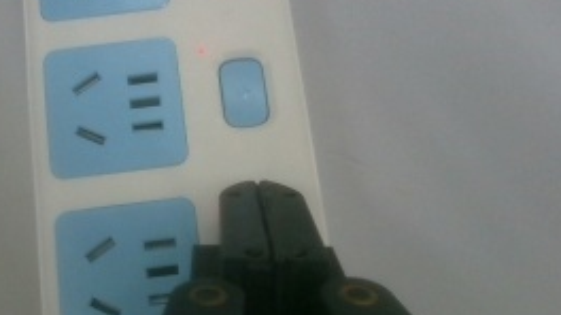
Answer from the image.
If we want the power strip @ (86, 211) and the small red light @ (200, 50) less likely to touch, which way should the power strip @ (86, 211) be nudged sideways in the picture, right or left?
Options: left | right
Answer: left
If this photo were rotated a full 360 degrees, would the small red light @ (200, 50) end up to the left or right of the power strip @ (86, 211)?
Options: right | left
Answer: right
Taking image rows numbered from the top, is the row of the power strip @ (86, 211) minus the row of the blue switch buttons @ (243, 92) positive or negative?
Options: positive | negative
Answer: positive
